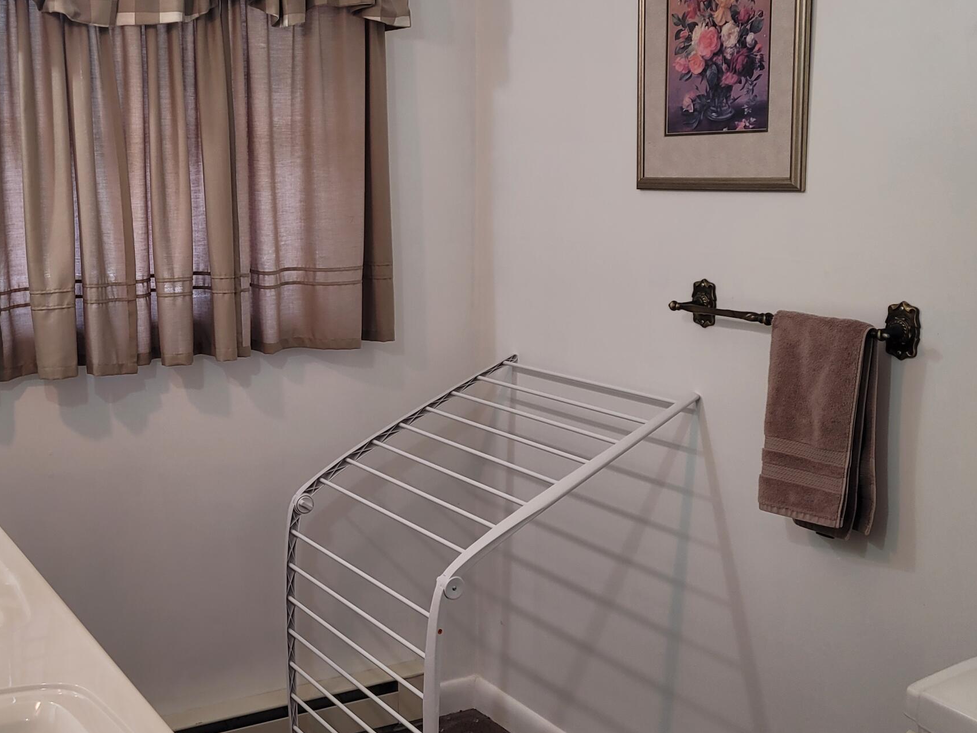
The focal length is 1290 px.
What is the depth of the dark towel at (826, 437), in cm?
214.0
